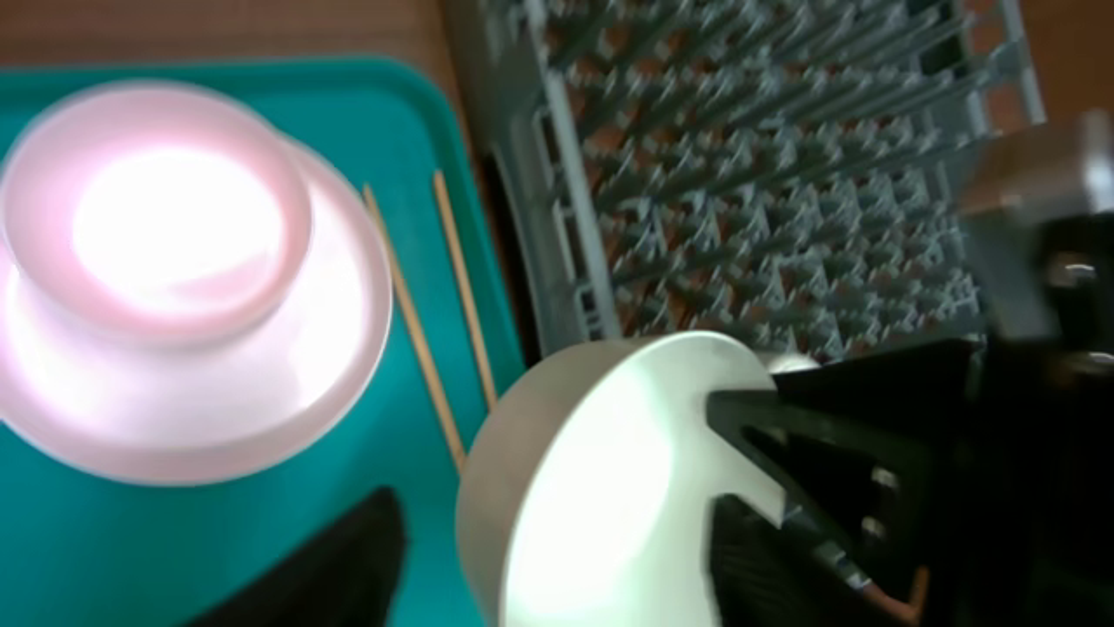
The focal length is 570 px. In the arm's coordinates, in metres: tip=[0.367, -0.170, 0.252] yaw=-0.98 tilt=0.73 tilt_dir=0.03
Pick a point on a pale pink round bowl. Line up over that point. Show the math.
Pale pink round bowl: at (145, 115)
Spot straight below the gripper: (363, 432)
Offset right in the image ~ -0.116 m
Offset up in the image ~ 0.157 m
Image right, in the arm's axes = (cos(yaw), sin(yaw)) = (cos(-0.98), sin(-0.98)) = (0.557, -0.830)
Image up, in the arm's axes = (-sin(yaw), cos(yaw)) = (0.830, 0.557)
Move = offset right * image right + offset up * image up = -0.116 * (0.557, -0.830) + 0.157 * (0.830, 0.557) = (0.066, 0.184) m
New position = tip + move = (0.367, -0.170) + (0.066, 0.184) = (0.433, 0.014) m
Length of the move = sqrt(0.066**2 + 0.184**2) = 0.195 m
Lined up before moving (within 0.02 m)? 0.195 >= 0.02, so no
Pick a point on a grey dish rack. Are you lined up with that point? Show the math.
Grey dish rack: at (728, 141)
Spot straight below the gripper: (363, 432)
Offset right in the image ~ 0.262 m
Offset up in the image ~ 0.224 m
Image right, in the arm's axes = (cos(yaw), sin(yaw)) = (cos(-0.98), sin(-0.98)) = (0.557, -0.830)
Image up, in the arm's axes = (-sin(yaw), cos(yaw)) = (0.830, 0.557)
Move = offset right * image right + offset up * image up = 0.262 * (0.557, -0.830) + 0.224 * (0.830, 0.557) = (0.332, -0.093) m
New position = tip + move = (0.367, -0.170) + (0.332, -0.093) = (0.699, -0.263) m
Length of the move = sqrt(0.332**2 + (-0.093)**2) = 0.345 m
Lined up (within 0.02 m)? 0.345 >= 0.02, so no
